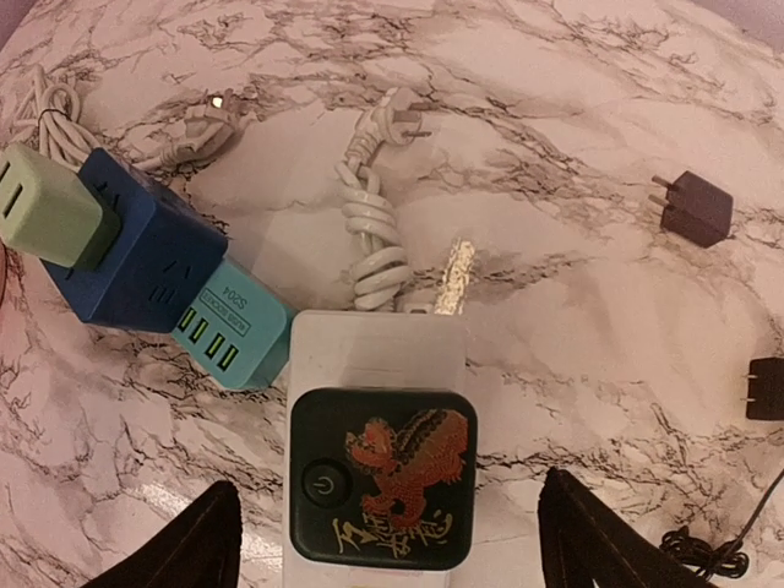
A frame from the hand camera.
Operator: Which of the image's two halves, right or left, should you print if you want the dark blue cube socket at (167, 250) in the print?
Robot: Left.
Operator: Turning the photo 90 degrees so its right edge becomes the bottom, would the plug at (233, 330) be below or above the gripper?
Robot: Above.
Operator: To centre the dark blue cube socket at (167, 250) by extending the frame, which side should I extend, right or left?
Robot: Left.
